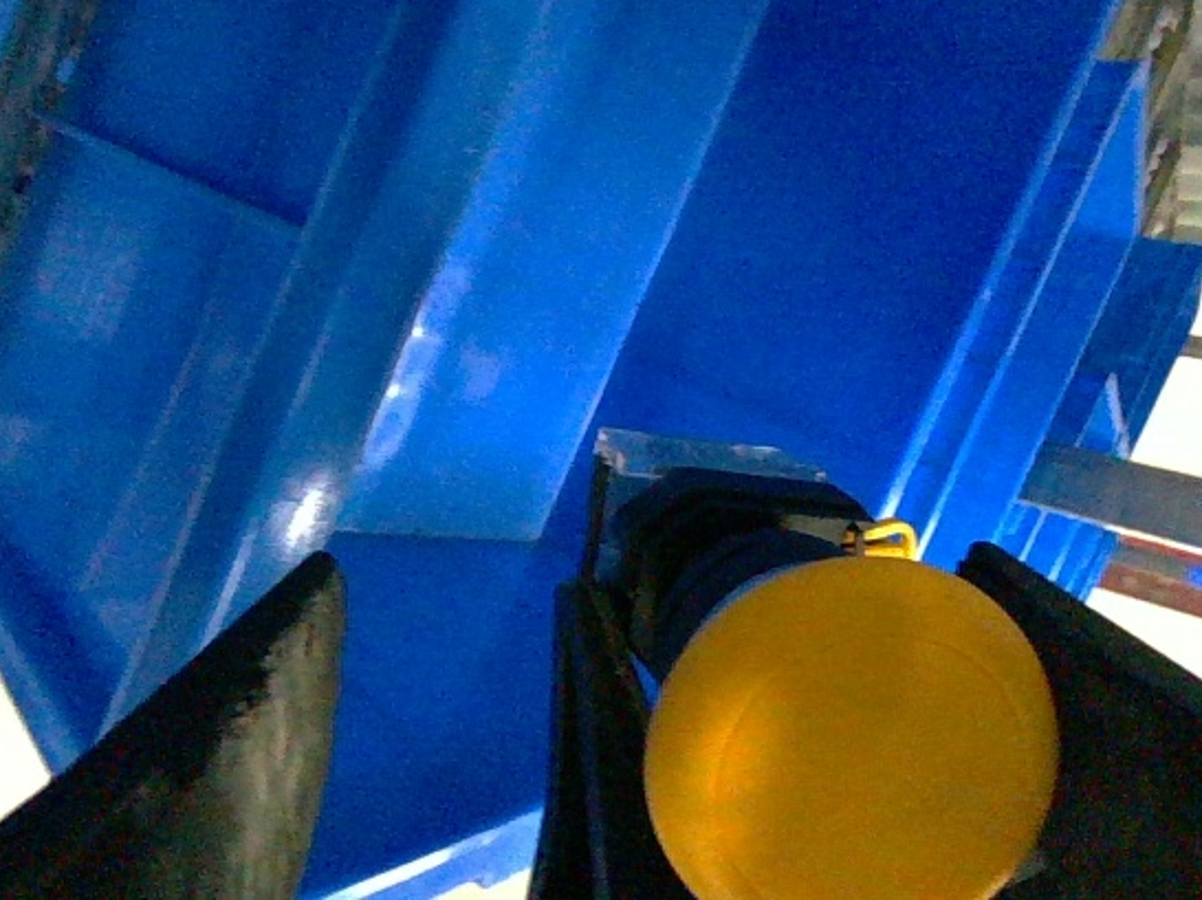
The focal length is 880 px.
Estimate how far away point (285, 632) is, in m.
0.081
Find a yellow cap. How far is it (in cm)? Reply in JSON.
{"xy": [855, 733], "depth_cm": 7.4}
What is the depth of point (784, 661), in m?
0.074
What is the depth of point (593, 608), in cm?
11.6
